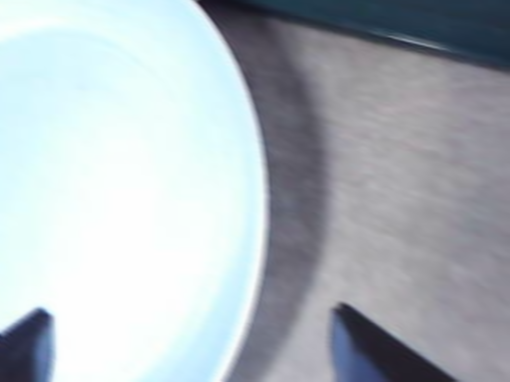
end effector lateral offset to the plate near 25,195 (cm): 6.3 to the left
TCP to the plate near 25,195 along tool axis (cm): 13.6
